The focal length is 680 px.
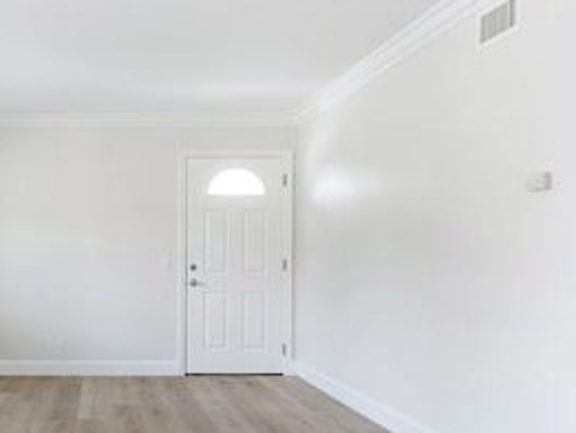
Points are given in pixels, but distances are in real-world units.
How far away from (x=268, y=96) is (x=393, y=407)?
2.96 metres

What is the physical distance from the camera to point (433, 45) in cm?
451

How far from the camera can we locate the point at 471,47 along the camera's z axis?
410cm

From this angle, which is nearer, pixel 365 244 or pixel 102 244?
pixel 365 244

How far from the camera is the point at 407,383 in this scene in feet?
15.4

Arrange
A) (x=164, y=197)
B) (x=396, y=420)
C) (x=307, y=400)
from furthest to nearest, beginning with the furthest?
(x=164, y=197)
(x=307, y=400)
(x=396, y=420)

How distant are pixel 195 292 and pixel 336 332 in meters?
1.63

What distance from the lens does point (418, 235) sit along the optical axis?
15.1ft

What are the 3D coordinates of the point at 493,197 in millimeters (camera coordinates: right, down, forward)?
(1018, -79, 3818)

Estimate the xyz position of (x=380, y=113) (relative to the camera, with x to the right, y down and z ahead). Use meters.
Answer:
(0.62, -0.72, 5.23)

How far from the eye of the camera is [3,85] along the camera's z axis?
5432 millimetres

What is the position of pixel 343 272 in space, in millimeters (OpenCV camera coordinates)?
(423, 484, 5868)

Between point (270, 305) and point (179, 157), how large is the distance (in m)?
1.77

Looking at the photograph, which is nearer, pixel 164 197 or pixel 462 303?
pixel 462 303

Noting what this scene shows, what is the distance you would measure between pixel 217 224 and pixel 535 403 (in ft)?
13.5

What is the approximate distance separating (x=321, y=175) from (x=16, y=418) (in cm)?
342

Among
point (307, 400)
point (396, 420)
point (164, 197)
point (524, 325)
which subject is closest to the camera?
point (524, 325)

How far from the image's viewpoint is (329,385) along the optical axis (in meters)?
6.11

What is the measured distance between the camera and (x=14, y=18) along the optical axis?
394cm

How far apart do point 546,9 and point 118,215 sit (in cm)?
443

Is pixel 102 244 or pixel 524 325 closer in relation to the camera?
pixel 524 325

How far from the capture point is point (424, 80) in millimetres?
4594

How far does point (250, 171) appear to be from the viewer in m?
7.11
